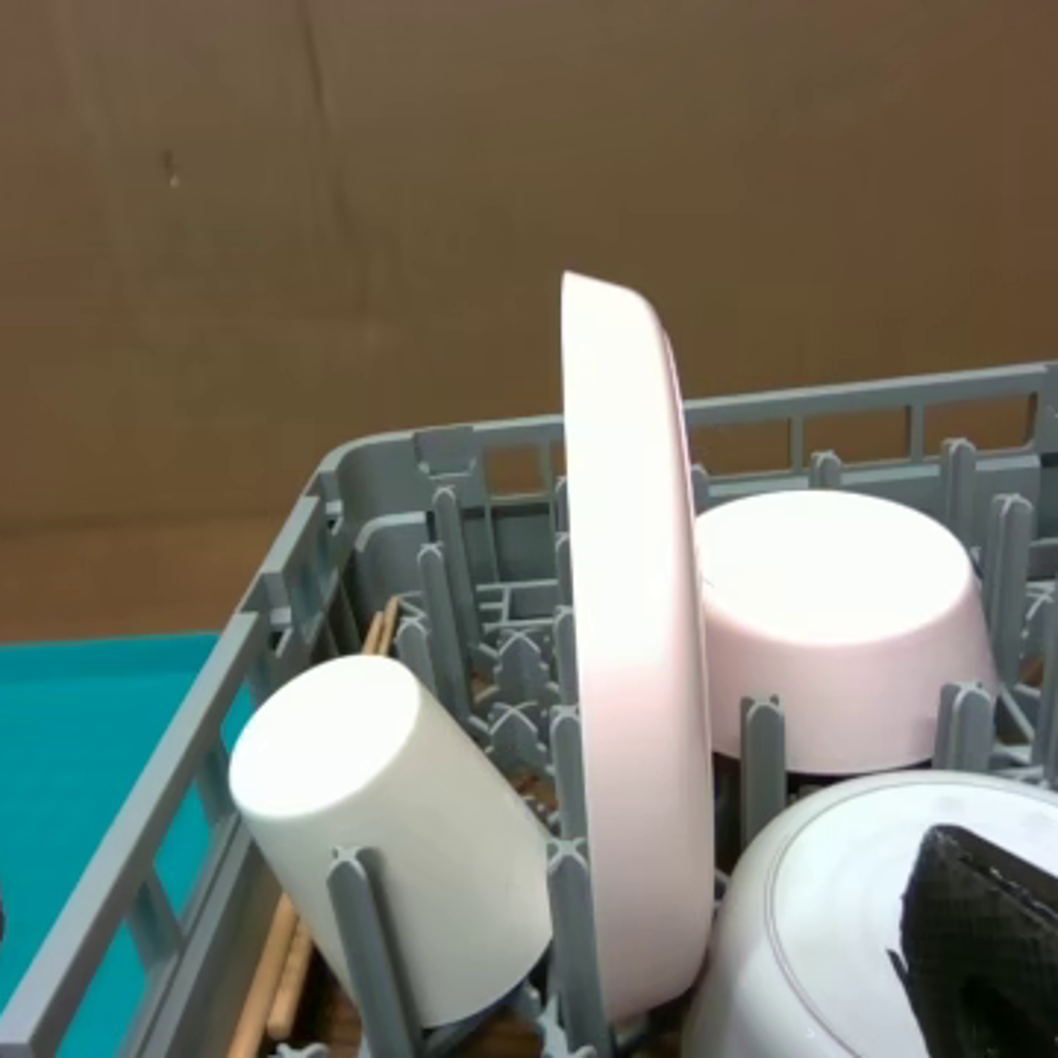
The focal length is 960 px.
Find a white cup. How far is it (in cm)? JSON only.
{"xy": [360, 768], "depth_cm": 23.5}
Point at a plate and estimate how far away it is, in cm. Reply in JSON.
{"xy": [627, 468], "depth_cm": 17.1}
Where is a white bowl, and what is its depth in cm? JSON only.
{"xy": [797, 994], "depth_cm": 17.1}
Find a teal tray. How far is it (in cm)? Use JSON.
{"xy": [1, 736], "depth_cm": 46.3}
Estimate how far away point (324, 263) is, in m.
0.584
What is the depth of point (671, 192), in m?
0.540
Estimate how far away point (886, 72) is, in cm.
49.9
